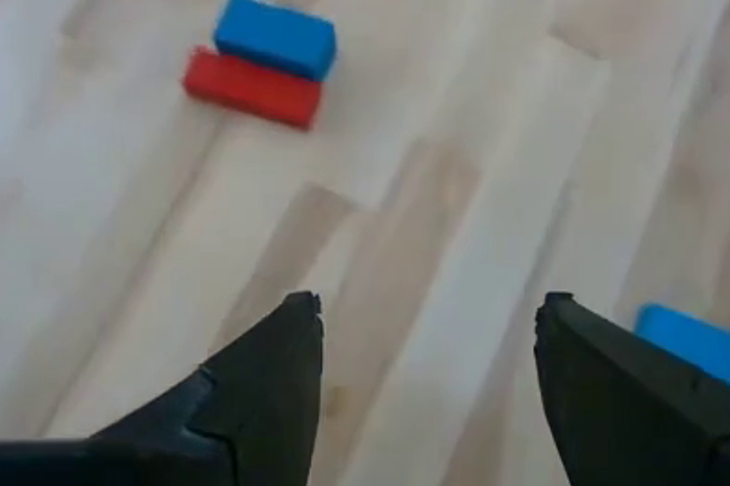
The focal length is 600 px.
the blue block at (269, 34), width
3.2 cm

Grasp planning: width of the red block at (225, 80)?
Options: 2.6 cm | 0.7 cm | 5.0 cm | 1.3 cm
2.6 cm

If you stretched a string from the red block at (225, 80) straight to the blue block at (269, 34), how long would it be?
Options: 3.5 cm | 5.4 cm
3.5 cm

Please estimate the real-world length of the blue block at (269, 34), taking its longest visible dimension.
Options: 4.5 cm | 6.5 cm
6.5 cm

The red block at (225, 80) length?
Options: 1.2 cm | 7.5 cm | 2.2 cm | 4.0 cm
7.5 cm

